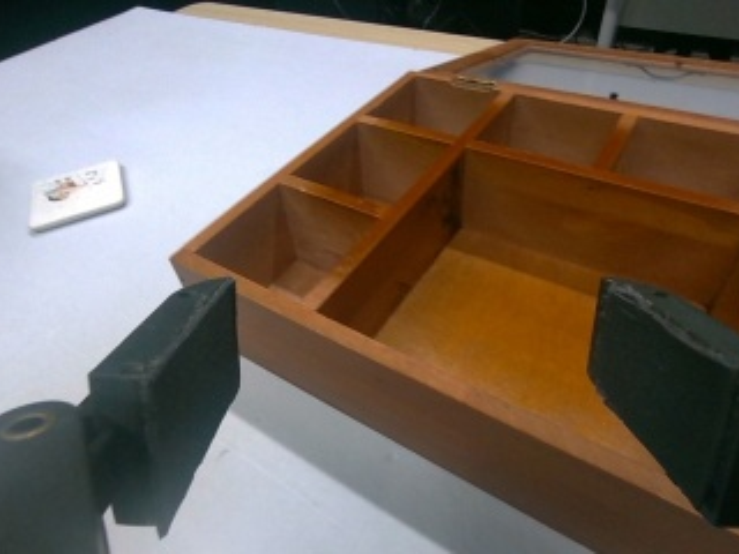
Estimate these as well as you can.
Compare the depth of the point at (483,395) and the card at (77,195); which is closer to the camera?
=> The point at (483,395)
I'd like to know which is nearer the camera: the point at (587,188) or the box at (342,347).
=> The box at (342,347)
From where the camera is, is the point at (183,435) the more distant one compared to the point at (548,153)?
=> No
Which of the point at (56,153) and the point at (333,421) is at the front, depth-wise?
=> The point at (333,421)
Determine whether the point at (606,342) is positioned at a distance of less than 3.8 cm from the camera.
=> No
